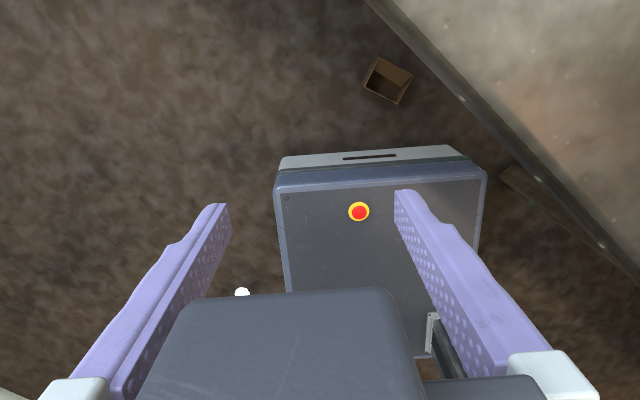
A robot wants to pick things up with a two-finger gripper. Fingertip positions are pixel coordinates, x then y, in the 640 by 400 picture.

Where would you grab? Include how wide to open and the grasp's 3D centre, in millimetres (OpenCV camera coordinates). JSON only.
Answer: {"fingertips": [[357, 197], [360, 226]], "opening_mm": 73, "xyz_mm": [88, 28, 773]}

